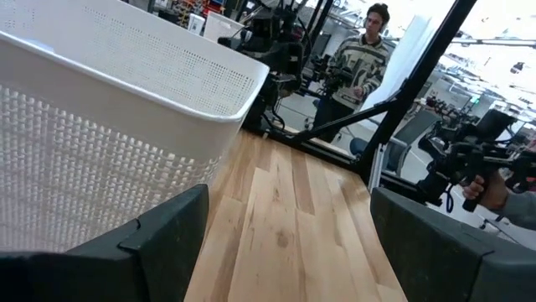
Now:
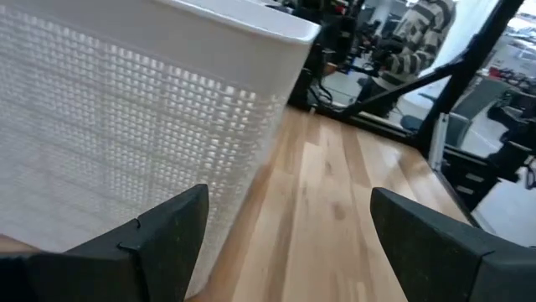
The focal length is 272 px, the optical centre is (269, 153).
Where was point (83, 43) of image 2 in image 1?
[32, 105]
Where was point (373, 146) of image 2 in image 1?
[320, 172]
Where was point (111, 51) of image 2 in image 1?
[61, 115]
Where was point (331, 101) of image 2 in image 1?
[283, 127]
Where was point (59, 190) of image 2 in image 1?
out of view
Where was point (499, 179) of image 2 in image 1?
[426, 204]
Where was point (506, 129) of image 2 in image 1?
[431, 159]
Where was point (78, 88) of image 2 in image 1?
[23, 142]
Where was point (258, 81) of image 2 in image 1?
[196, 150]
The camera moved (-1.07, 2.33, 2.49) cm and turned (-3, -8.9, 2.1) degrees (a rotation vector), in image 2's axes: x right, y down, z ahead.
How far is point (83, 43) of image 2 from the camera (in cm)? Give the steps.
Same point in image 1: (32, 105)
Lens distortion: small
Without the rotation = (32, 105) rotated by (3, 8.9, -2.1) degrees = (95, 103)
Shift in y = 103 - 43 = 60 px
Pixels from centre = 103 - 153 = -50 px
Depth = (focal length * move down - pixels from centre * move ahead) / shift = (272 * 2.33 - (-50) * 2.49) / 60 = (633.76 - (-124.5)) / 60 = 758.26 / 60 = 12.6 cm
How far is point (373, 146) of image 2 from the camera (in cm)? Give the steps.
Same point in image 1: (320, 172)
Lens distortion: small
Without the rotation = (320, 172) rotated by (3, 8.9, -2.1) degrees = (366, 155)
Shift in y = 155 - 146 = 9 px, too small to triangulate
Estimated depth ≈ 66.1 cm
